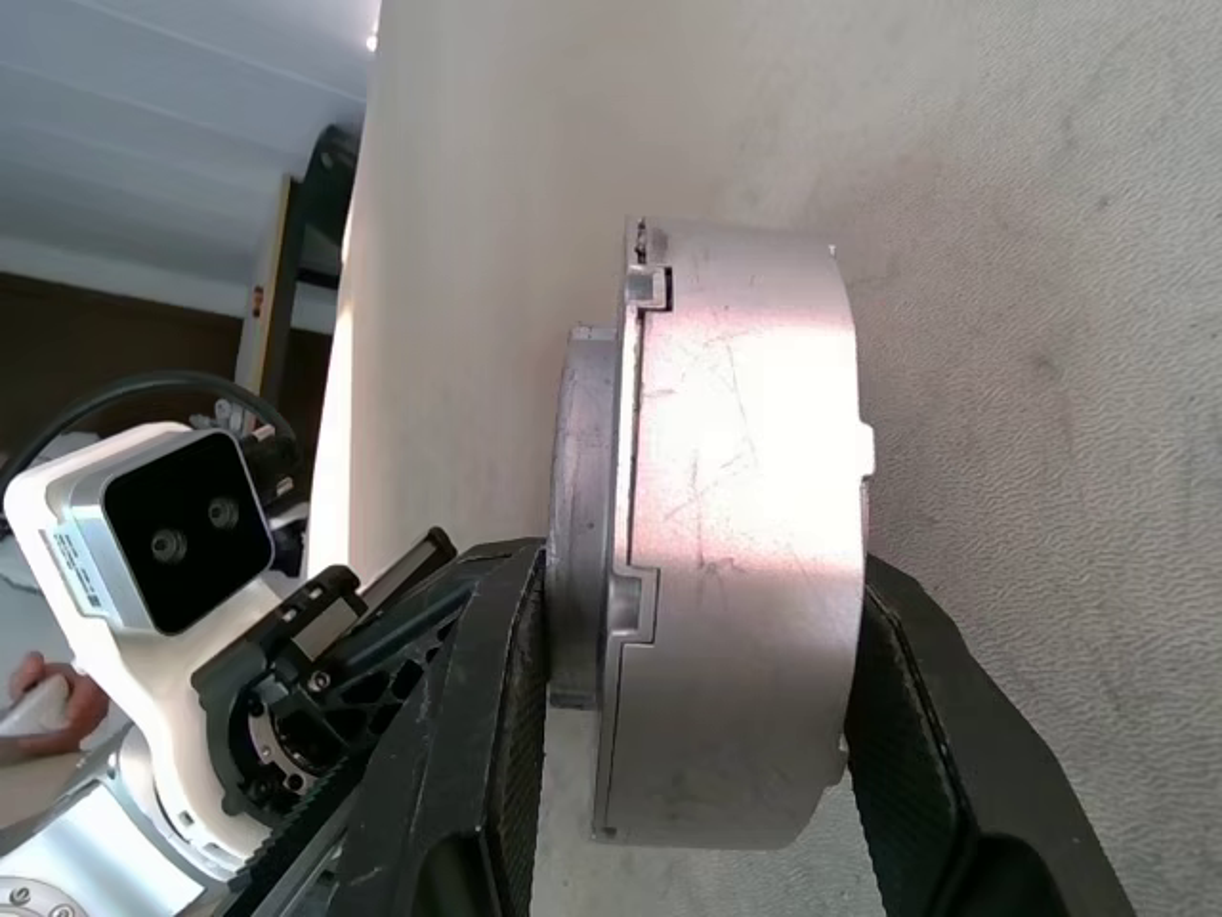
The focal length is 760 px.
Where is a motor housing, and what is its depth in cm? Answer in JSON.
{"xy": [736, 574], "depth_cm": 7.6}
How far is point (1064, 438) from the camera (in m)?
0.098
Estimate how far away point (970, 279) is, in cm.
11.3
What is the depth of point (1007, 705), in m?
0.068
